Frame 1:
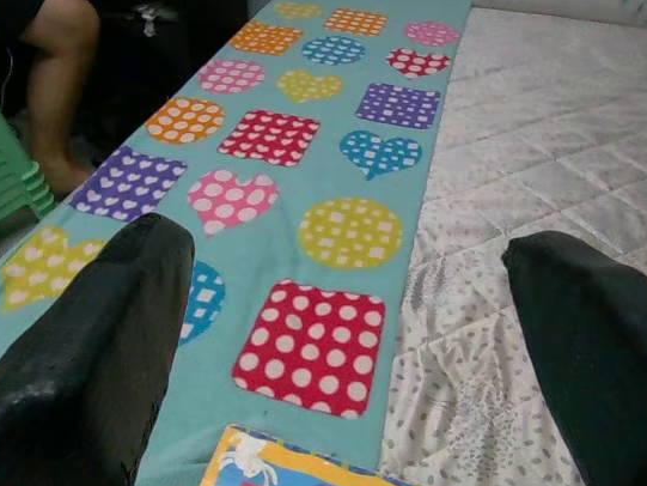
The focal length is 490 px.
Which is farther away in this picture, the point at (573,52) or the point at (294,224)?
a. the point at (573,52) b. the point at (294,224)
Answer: a.
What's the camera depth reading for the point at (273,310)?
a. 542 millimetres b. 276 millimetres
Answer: a.
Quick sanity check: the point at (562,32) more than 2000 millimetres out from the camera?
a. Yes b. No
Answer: b.
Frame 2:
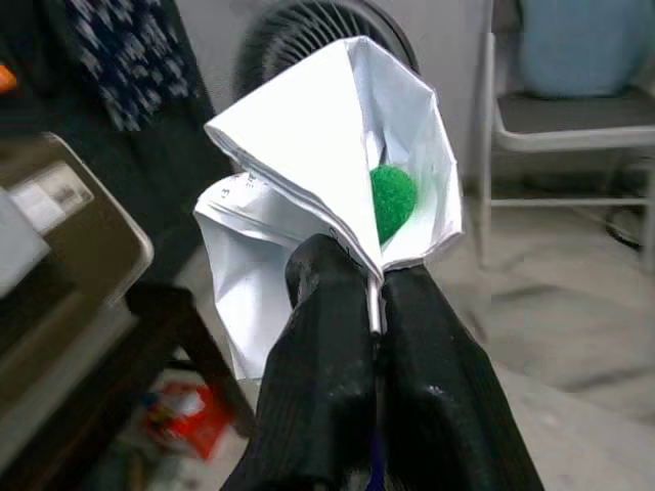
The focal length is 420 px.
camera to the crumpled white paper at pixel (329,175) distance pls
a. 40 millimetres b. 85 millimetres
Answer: b.
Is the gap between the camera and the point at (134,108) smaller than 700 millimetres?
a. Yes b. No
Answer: b.
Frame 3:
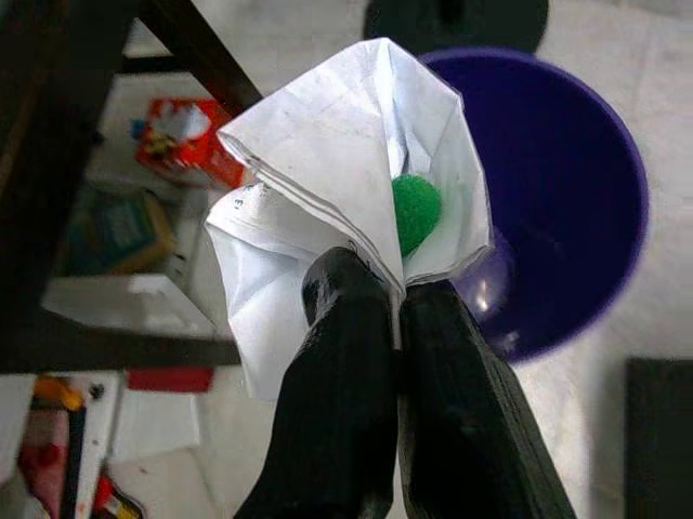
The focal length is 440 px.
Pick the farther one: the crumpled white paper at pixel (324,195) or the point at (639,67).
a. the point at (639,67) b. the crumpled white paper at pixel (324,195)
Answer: a.
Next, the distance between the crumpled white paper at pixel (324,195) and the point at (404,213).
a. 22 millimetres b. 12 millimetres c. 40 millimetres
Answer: a.
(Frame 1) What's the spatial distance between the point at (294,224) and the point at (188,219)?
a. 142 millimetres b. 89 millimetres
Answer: a.
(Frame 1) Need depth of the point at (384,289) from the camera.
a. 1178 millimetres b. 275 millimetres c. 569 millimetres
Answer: c.
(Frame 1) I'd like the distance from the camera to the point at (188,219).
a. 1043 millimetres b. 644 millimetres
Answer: b.
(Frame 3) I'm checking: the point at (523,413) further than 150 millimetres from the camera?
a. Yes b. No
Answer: b.
